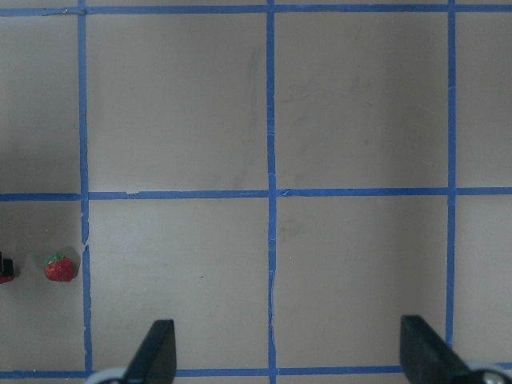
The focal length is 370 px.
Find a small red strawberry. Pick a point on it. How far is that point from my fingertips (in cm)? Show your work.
Where the fingertips would meet: at (285, 326), depth: about 16.0 cm
Small red strawberry: at (59, 270), depth: about 46.3 cm
Forward = object depth - fingertip depth = 46.3 - 16.0 = 30.3 cm
Right of the fingertips: about -25.9 cm
Down from the fingertips: about 3.8 cm
Total distance = sqrt(forward^2 + right^2 + down^2) = sqrt(30.3^2 + (-25.9)^2 + 3.8^2) = 40.0 cm
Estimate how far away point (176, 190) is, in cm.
48.6
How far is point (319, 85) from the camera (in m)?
0.484
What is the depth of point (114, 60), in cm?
47.7
